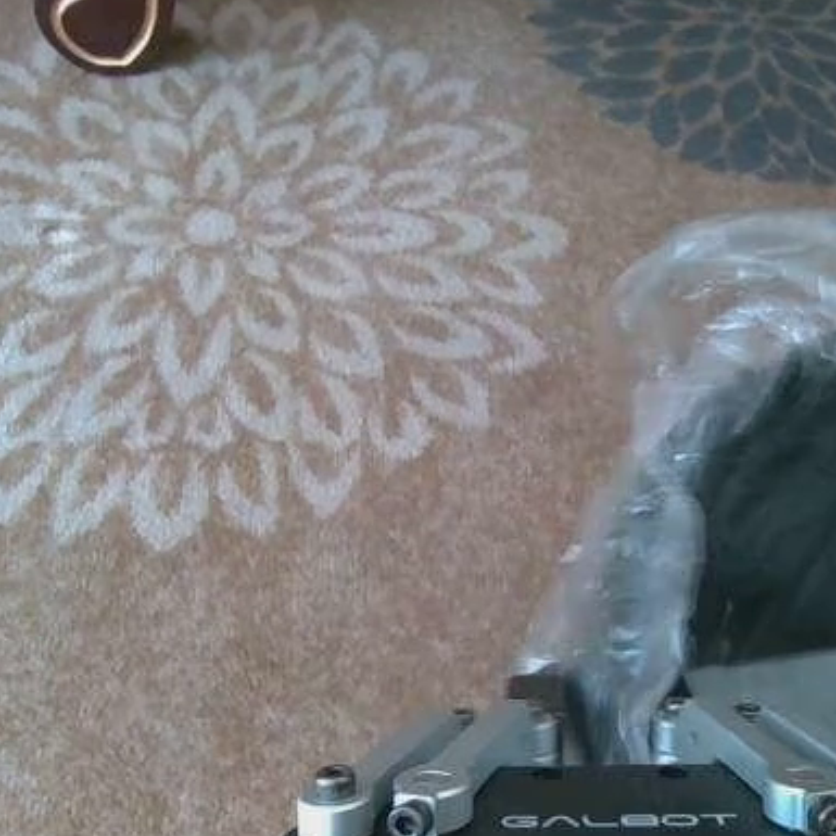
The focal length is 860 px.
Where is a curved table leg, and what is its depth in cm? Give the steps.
Pixel: (100, 11)
Endpoints: (38, 18), (170, 18)
Size in the image = 170 - 38 = 132 px
True size ≈ 8.4 cm
Depth = focal length × true size / size in the image = 860 × 8.4 / 132 = 54.7 cm
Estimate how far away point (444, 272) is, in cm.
55.1
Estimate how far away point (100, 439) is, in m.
0.47
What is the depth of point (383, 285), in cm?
54.1
